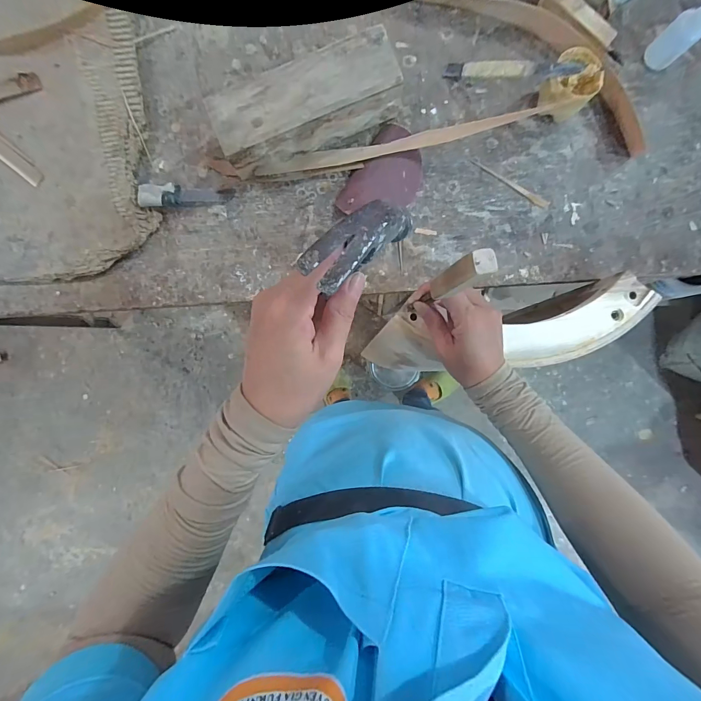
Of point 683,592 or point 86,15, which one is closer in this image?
point 683,592

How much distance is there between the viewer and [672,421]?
1.301 metres

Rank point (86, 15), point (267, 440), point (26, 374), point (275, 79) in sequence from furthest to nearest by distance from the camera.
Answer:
1. point (26, 374)
2. point (86, 15)
3. point (275, 79)
4. point (267, 440)

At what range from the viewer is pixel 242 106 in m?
0.382

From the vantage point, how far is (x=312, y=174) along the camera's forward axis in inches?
17.80

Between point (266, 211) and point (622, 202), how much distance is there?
1.457 ft

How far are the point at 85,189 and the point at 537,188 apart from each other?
22.08 inches

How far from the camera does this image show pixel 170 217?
452mm

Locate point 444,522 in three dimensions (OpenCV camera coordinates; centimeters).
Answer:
(6.4, 11.7, 24.2)

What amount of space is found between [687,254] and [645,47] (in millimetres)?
255

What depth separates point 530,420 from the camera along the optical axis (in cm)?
33.5

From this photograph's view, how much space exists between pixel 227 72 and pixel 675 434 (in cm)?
171.2

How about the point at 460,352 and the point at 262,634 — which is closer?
the point at 262,634

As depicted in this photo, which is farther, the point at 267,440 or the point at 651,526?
the point at 651,526

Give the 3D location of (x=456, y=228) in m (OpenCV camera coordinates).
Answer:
(0.134, -0.154, 0.453)

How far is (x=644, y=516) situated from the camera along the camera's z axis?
11.04 inches

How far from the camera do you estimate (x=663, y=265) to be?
447 mm

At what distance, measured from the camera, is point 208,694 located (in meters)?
0.145

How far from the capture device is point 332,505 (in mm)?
308

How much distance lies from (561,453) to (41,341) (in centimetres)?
161.6

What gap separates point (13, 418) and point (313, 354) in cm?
162.6

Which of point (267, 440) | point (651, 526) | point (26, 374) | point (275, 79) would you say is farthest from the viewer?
point (26, 374)

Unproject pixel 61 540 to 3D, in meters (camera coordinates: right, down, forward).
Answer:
(-1.068, 0.703, 1.307)
